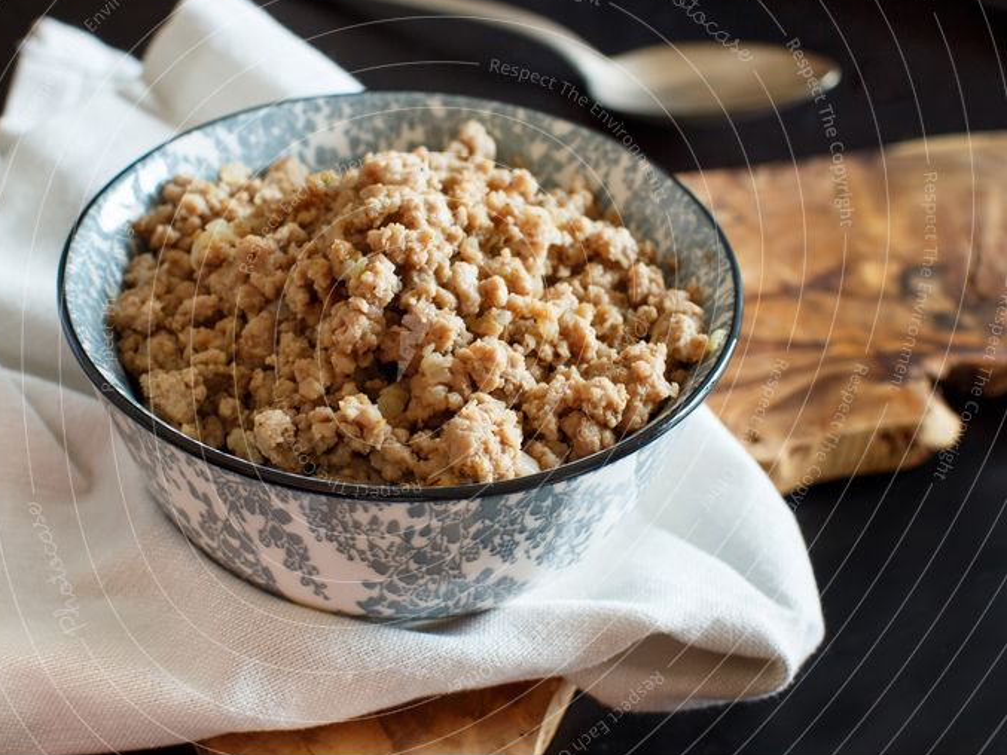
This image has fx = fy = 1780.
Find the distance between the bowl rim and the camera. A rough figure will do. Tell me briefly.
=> Roughly 373 millimeters.
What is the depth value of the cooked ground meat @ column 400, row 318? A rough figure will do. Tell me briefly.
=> About 412 millimeters from the camera.
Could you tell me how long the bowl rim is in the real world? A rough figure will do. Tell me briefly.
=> Somewhere around 142 millimeters.
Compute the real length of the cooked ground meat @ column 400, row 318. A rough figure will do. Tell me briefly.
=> Probably 139 millimeters.
